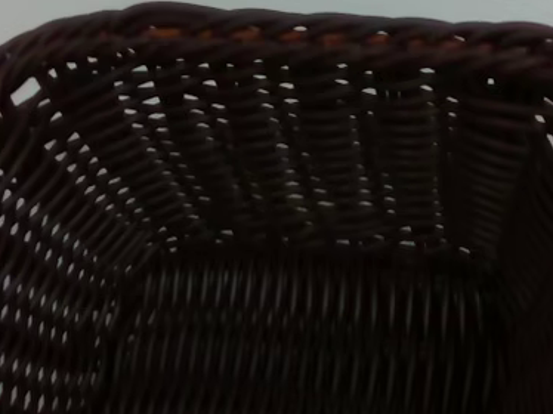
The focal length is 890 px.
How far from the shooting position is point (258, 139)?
0.277 m

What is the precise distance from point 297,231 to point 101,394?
0.295ft

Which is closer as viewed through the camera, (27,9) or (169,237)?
(169,237)

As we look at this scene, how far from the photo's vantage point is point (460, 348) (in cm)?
29.2

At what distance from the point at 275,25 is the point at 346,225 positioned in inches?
3.52

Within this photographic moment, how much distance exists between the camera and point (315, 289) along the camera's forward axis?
0.315m

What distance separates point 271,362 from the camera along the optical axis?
307 mm

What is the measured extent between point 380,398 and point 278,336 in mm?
43

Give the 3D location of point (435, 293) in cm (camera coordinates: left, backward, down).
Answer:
(-5.4, -30.3, 3.0)

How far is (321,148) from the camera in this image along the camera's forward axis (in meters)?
0.275

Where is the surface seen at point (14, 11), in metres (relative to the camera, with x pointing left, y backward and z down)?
(0.125, -0.438, -0.093)

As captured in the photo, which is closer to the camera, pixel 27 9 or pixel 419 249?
pixel 419 249

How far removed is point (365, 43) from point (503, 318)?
10.7 centimetres

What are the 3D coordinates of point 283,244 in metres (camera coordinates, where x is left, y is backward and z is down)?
(-0.002, -0.325, 0.014)

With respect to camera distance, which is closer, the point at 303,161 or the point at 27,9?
the point at 303,161

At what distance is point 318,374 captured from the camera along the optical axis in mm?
300

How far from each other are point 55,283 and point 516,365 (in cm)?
15.3

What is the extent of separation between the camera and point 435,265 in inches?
12.10

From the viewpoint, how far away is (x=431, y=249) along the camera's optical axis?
1.014ft

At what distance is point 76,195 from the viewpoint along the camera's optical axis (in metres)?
0.295

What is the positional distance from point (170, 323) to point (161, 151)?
0.222 ft
